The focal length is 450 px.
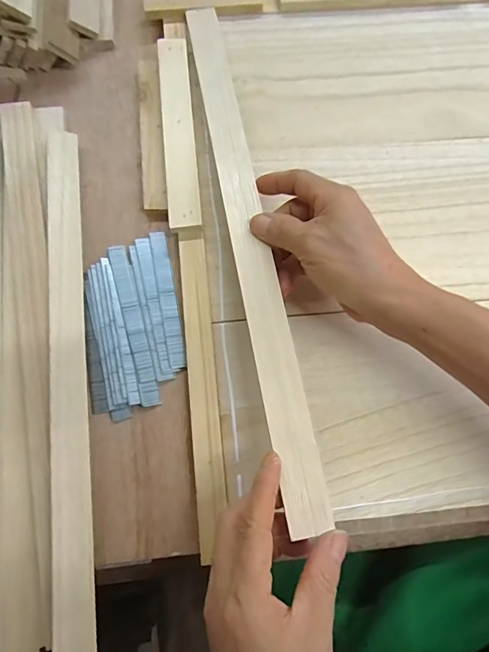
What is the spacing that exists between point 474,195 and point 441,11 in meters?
0.201

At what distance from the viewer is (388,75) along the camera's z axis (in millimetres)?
425

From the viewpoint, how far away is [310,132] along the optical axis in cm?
40.1

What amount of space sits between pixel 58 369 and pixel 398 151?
0.337 meters

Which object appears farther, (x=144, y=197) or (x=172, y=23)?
(x=172, y=23)

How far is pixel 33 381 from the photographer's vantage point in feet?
1.057

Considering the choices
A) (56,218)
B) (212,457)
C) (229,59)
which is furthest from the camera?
(229,59)

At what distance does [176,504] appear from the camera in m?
0.321

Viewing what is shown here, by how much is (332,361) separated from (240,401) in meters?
0.077

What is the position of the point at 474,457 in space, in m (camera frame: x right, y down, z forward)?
(0.169, 0.097, 0.331)

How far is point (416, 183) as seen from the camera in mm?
394

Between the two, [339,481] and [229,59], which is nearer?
[339,481]

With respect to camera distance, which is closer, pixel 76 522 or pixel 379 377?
pixel 76 522

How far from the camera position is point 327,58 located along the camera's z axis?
1.409 feet

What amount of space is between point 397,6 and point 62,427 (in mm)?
487

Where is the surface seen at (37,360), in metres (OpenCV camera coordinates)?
(-0.150, 0.025, 0.325)

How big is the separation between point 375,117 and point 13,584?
0.465 m

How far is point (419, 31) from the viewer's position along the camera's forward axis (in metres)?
0.435

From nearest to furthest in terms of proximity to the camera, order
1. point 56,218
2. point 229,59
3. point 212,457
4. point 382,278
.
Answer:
point 382,278 → point 212,457 → point 56,218 → point 229,59

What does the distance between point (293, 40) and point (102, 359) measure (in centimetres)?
34.9

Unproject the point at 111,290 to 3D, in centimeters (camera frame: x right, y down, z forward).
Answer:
(-10.5, -2.8, 35.6)

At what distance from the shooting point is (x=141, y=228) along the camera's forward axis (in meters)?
0.380

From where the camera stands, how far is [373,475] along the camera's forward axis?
0.325 m
